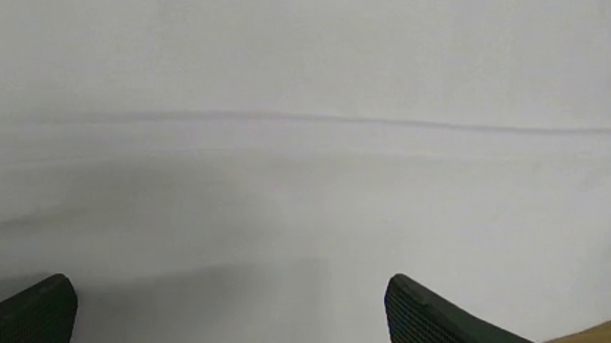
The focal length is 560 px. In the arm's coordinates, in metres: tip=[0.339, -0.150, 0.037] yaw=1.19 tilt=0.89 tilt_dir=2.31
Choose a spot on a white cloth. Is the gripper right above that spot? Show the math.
White cloth: at (231, 98)
Going straight down, the gripper lands at: (190, 273)
Gap right in the image ≈ 0.014 m
Gap up in the image ≈ 0.054 m
Image right, in the arm's axes = (cos(yaw), sin(yaw)) = (cos(1.19), sin(1.19)) = (0.372, 0.928)
Image up, in the arm's axes = (-sin(yaw), cos(yaw)) = (-0.928, 0.372)
Move = gap right × image right + gap up × image up = 0.014 × (0.372, 0.928) + 0.054 × (-0.928, 0.372) = (-0.045, 0.033) m
Target = tip + move = (0.339, -0.150) + (-0.045, 0.033) = (0.294, -0.117) m
Length of the move = √((-0.045)² + 0.033²) = 0.056 m
Lined up (within 0.02 m)? 0.056 ≥ 0.02, so no
